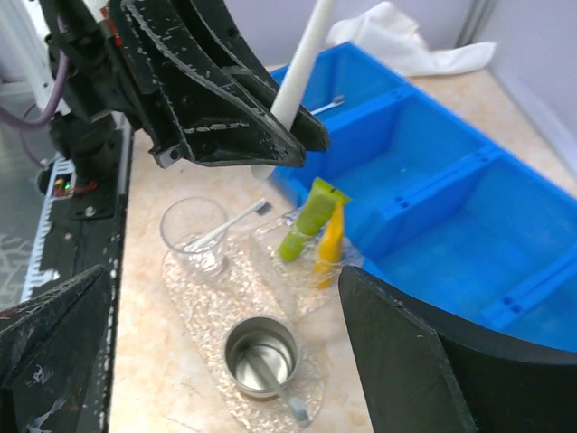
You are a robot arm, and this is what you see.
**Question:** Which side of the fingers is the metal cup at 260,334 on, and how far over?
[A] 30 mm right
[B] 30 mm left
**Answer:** A

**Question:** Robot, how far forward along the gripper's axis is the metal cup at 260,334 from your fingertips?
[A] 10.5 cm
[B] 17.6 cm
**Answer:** A

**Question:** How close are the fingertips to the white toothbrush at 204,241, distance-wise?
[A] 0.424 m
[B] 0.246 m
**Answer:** A

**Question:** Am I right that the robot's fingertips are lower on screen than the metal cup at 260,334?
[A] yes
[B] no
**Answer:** B

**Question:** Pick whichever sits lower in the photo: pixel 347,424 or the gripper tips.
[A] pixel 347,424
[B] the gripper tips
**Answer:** A

